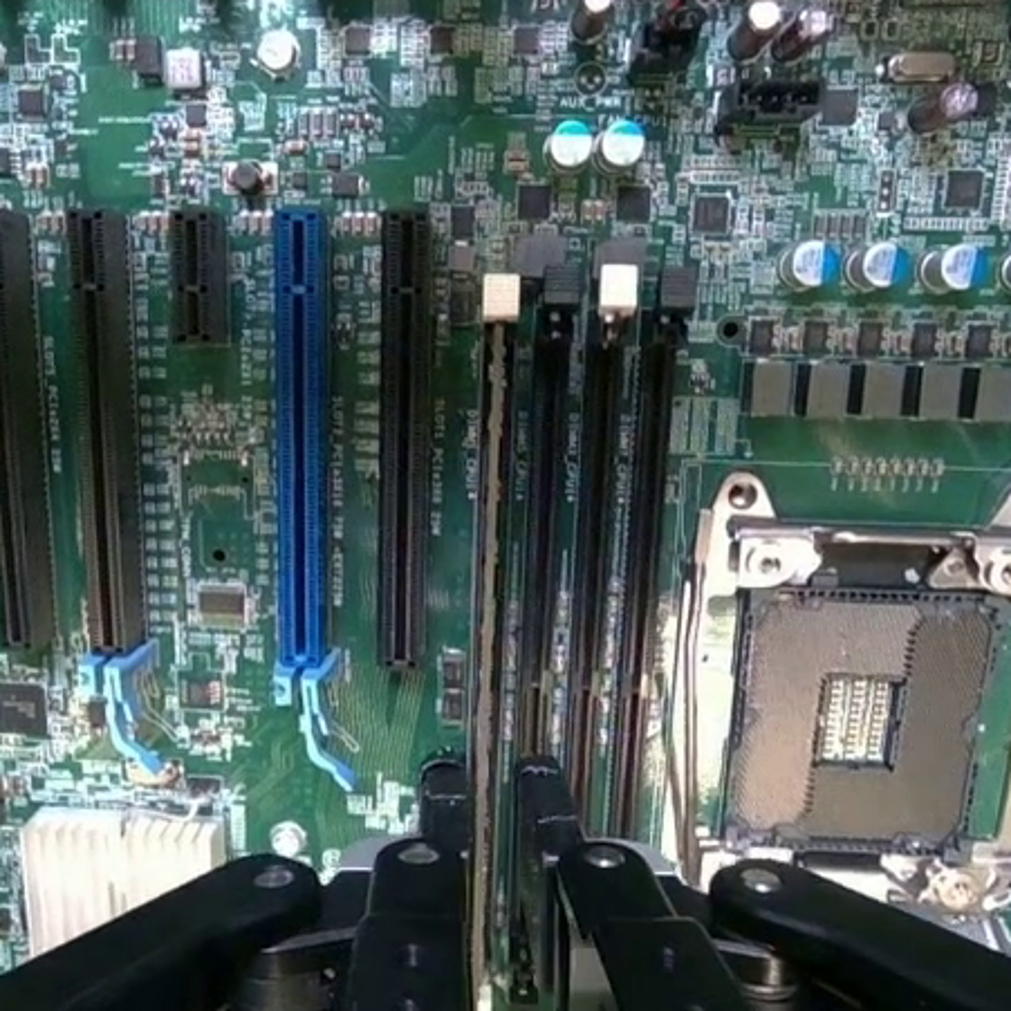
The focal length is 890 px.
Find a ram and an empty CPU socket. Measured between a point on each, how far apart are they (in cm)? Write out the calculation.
Ram: pixel (487, 532), depth ≈ 17.9 cm
Empty CPU socket: pixel (861, 711), depth ≈ 18.3 cm
Gap in the image plane ≈ 8.7 cm
Depth gap = 18.3 - 17.9 = 0.4 cm
Distance = √(gap in the image plane² + depth gap²) = √(8.7² + 0.4²) = 8.7 cm
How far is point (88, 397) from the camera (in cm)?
17.7
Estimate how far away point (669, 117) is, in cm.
16.4
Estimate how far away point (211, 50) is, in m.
0.168
